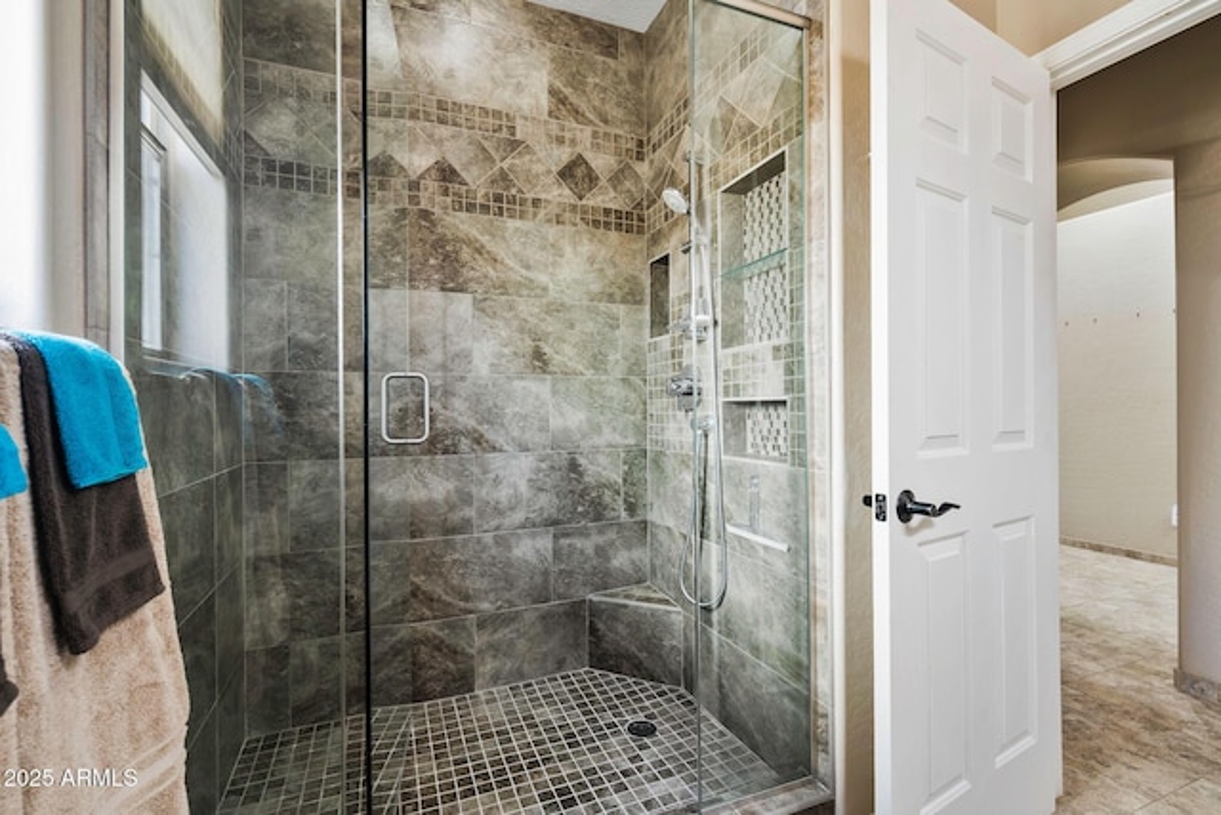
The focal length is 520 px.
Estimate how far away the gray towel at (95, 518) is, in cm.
62.4
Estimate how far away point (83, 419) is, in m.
0.671
